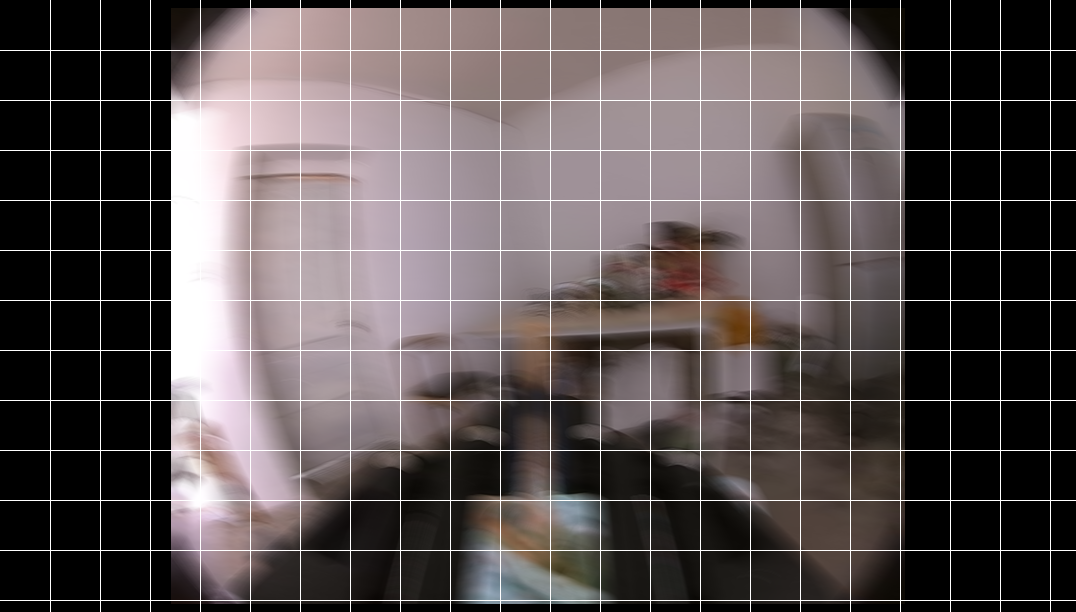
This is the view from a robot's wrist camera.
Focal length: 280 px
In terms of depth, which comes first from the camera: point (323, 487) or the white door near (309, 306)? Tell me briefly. Point (323, 487) is nearer the lens.
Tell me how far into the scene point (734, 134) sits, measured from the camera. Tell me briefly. Roughly 1.45 m.
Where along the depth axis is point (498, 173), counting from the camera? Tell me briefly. 2.56 m, roughly.
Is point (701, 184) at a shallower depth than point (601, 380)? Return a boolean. false
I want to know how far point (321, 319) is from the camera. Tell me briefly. Point (321, 319) sits about 1.44 m away.
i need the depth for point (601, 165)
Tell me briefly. It's 2.20 m away.
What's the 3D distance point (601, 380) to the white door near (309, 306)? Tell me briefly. Around 1.83 m, point to point.
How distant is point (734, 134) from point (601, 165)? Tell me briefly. roughly 1.23 m
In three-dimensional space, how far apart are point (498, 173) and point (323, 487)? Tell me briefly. 2.99 m or so.
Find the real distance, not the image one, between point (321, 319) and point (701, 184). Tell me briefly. Estimated: 2.84 m.
